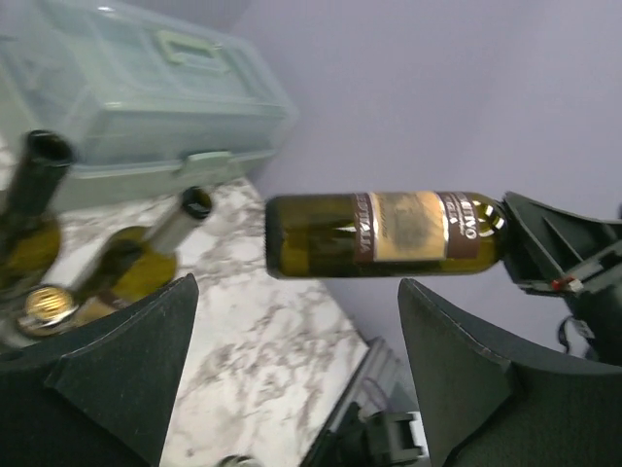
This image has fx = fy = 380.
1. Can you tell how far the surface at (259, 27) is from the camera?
787 mm.
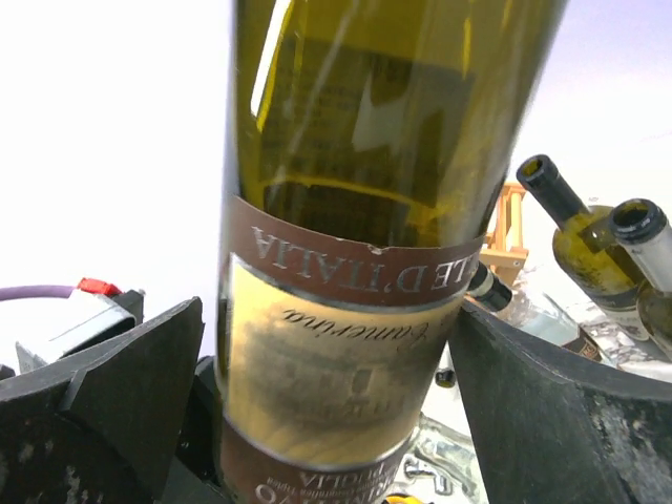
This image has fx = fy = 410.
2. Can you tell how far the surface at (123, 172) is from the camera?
704 mm.
